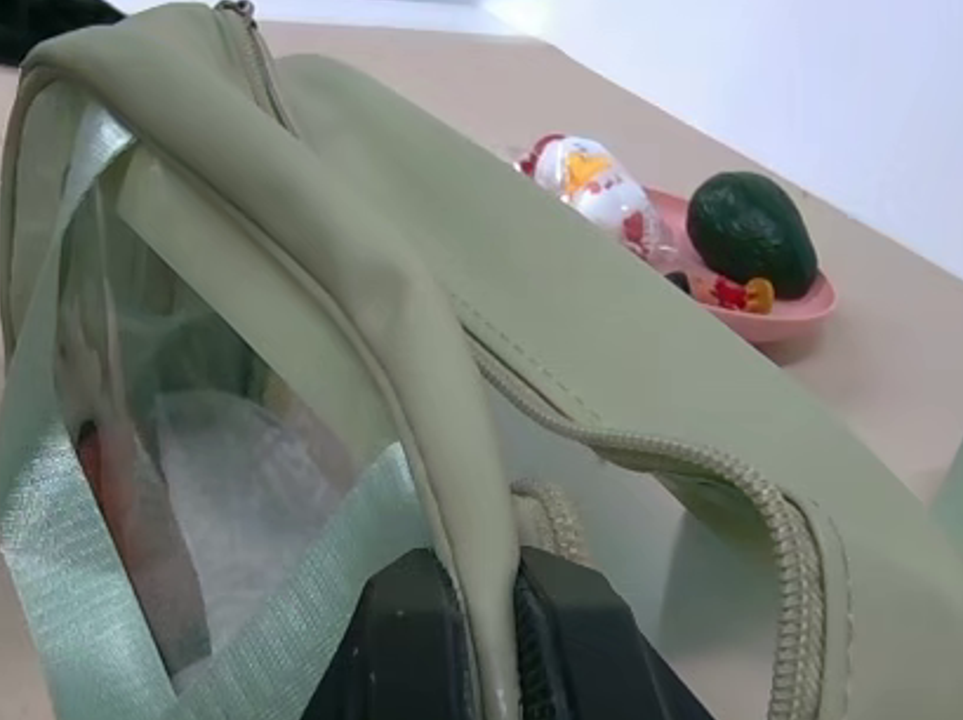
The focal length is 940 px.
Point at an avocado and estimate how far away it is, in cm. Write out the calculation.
Location: (749, 234)
Edge pixels: (688, 204), (815, 254)
Apparent span = √((815 − 688)² + (254 − 204)²) = 136 px
Actual span ≈ 7.9 cm
Depth = focal length × actual span / apparent span = 940 × 7.9 / 136 = 54.6 cm
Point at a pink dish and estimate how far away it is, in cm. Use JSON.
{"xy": [789, 318], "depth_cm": 48.1}
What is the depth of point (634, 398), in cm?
11.9
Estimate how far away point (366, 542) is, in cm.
10.1
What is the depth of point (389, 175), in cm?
15.5
